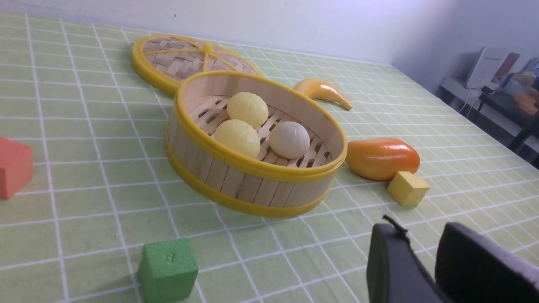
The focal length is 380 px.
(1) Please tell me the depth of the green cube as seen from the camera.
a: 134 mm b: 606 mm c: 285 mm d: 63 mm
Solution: c
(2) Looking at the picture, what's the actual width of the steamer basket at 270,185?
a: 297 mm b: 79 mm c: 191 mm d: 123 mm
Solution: c
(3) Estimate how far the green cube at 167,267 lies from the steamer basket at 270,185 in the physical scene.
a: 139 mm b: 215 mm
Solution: a
